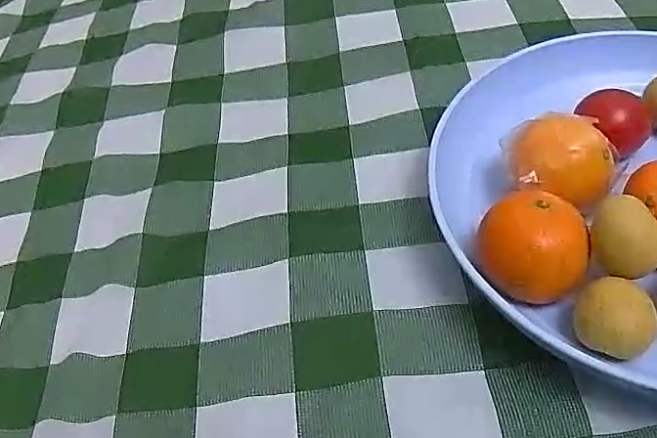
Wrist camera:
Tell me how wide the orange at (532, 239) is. 38 mm
